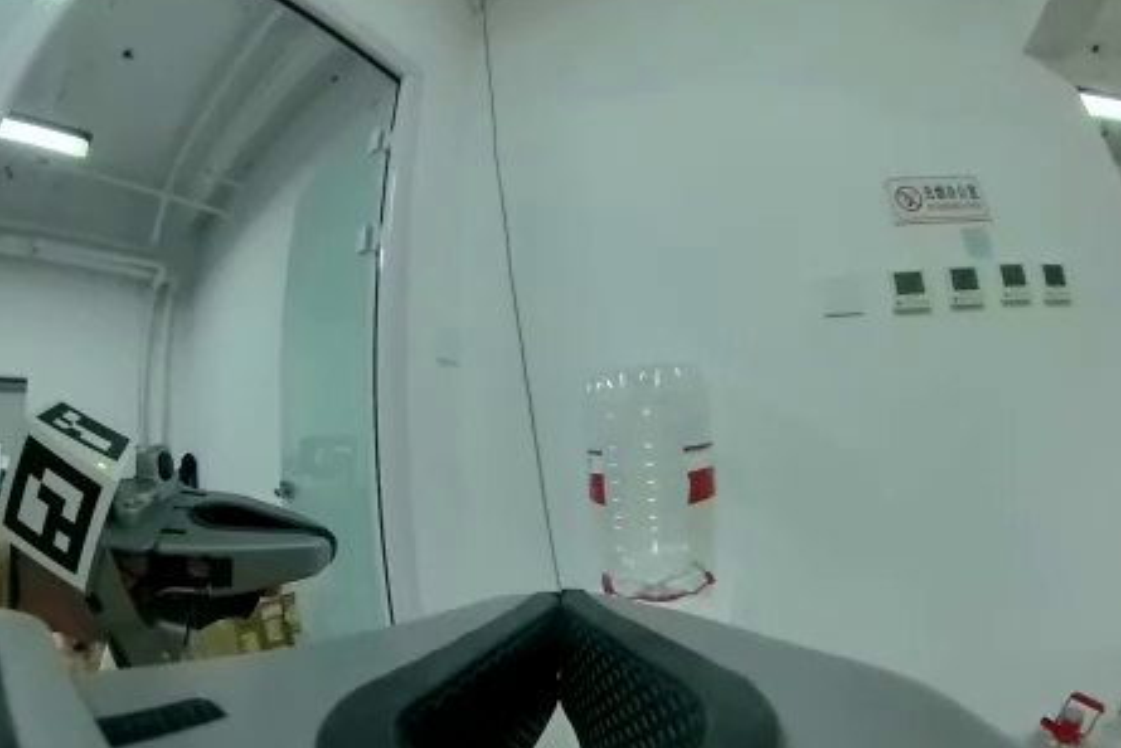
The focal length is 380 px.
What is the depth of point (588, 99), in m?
0.962
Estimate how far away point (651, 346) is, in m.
0.877
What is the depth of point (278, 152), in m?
1.928
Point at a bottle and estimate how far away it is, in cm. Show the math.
Location: (651, 482)
Endpoints: (588, 486), (716, 479)
Apparent size = √((716 - 588)² + (486 - 479)²) = 128 px
Real size ≈ 23.2 cm
Distance = focal length · real size / apparent size = 380 · 23.2 / 128 = 68.9 cm
